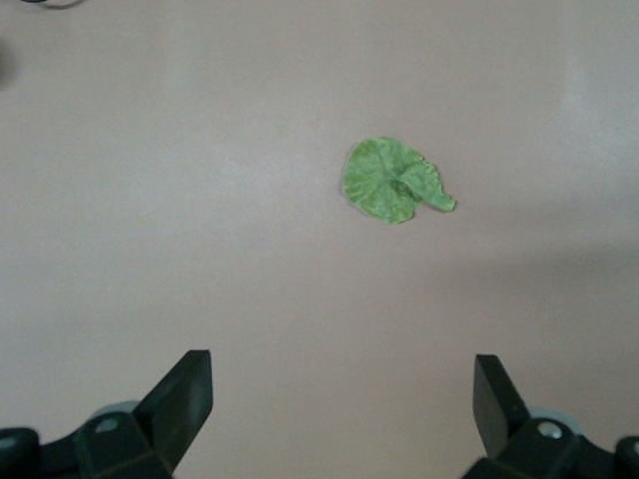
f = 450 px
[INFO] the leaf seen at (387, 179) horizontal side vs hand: Right.
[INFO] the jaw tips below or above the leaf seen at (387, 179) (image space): Below.
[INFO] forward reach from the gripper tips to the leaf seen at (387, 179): 41.3 centimetres.
